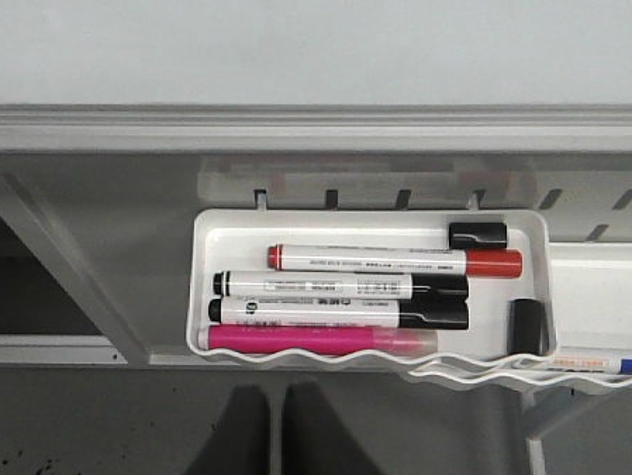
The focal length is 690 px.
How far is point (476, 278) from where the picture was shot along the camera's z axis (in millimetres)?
402

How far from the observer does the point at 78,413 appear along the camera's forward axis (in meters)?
1.04

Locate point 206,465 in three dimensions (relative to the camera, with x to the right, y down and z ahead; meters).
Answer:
(-0.014, 0.028, 0.085)

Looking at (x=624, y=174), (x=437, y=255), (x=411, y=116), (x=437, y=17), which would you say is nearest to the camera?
(x=437, y=17)

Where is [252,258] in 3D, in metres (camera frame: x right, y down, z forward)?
(-0.037, 0.012, 0.404)

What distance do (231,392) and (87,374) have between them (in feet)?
0.75

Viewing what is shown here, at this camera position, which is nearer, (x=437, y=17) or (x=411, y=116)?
(x=437, y=17)

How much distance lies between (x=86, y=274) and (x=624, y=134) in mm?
348

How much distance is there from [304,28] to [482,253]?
0.20 m

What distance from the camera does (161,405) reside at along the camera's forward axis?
3.429ft

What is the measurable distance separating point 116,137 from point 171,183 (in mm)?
110

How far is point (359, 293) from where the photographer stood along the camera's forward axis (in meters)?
0.39

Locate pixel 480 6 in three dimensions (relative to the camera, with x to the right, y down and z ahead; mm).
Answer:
(55, -78, 238)

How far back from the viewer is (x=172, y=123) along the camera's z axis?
26.2 centimetres

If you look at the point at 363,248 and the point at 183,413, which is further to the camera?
the point at 183,413

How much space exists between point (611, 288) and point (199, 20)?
31.4cm

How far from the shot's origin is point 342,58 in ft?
0.82

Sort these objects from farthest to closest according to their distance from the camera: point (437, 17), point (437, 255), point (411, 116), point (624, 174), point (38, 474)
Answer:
1. point (38, 474)
2. point (437, 255)
3. point (624, 174)
4. point (411, 116)
5. point (437, 17)

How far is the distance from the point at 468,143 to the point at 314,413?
7.22 inches

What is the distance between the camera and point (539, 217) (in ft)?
1.31

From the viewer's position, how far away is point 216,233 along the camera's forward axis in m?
0.40

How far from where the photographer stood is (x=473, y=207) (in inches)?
15.70
